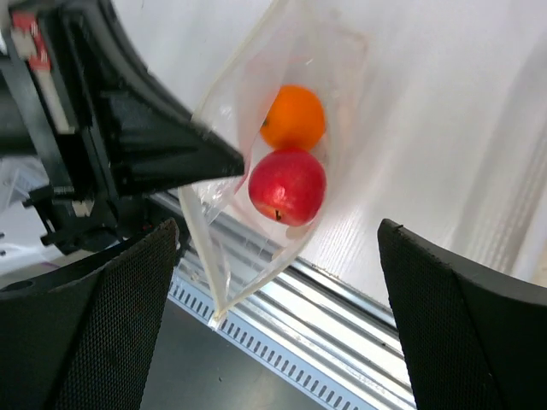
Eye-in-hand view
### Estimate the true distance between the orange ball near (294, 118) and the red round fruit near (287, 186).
Around 8.6 cm.

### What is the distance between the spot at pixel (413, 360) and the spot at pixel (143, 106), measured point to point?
Around 17.1 cm.

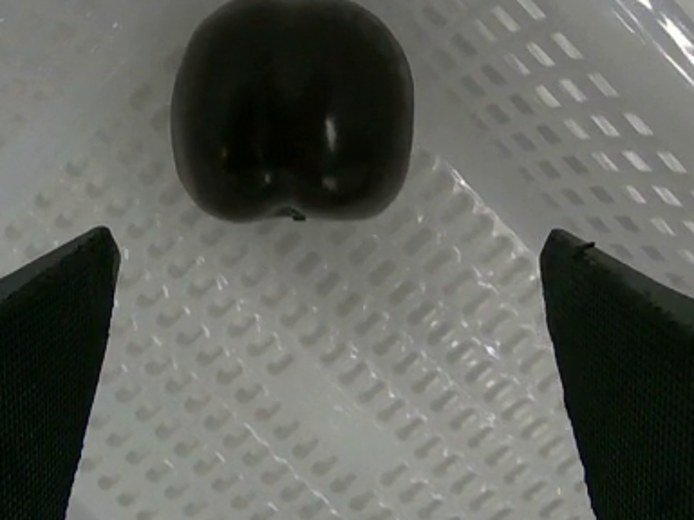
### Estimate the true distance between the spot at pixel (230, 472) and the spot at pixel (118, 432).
Around 4.4 cm.

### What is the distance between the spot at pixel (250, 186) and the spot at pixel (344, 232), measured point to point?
Around 7.4 cm.

